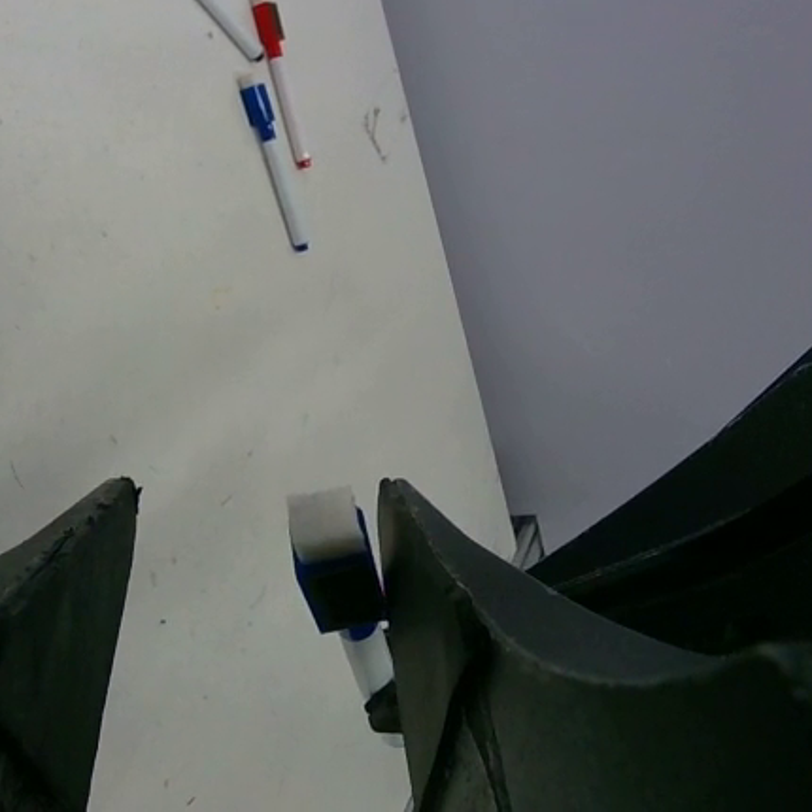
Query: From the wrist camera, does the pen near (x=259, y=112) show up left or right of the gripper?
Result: Left
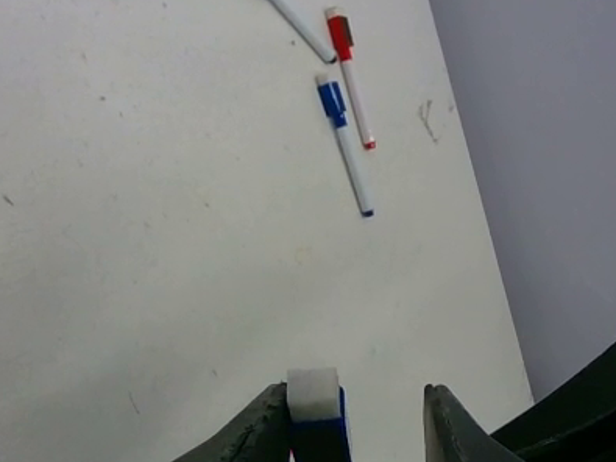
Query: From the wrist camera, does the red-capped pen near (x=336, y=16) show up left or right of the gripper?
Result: Left
